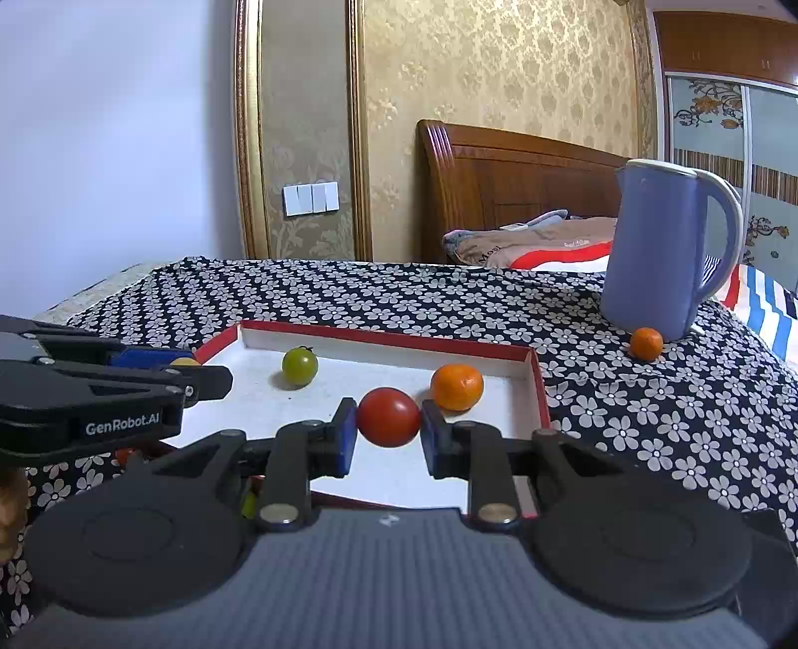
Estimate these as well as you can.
Q1. To crop the blue jug out of this picture while leaving the green tomato at 300,363 in, which edge, left or right, should the crop come from?
A1. Right

Q2. Does a rightward nudge carry the blue jug away from the centre or toward the centre of the image?
A2. Away from the centre

Q3. Printing this photo line by line beginning at the top, would the blue jug start printing later than the orange at 455,386?
A3. No

